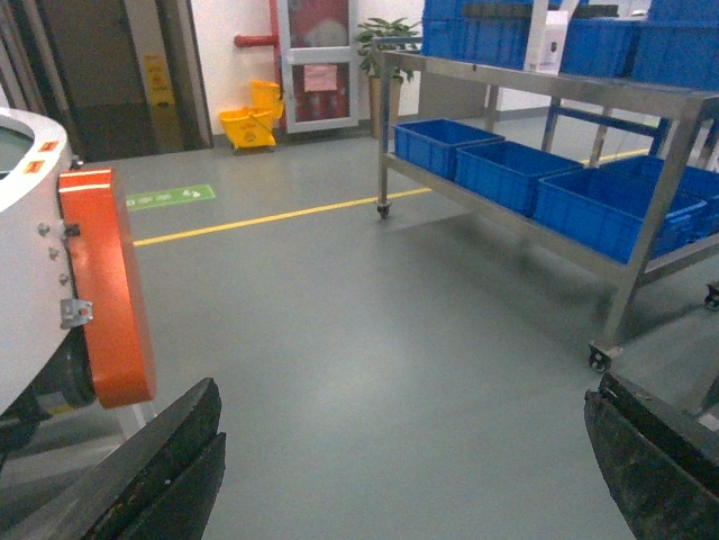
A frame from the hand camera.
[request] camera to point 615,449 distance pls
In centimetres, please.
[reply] 9.3
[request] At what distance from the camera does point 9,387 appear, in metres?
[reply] 0.630
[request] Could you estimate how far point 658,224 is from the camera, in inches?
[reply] 50.2
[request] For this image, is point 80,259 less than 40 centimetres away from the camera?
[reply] No
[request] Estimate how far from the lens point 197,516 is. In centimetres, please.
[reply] 10.3
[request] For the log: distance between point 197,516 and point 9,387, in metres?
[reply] 0.708
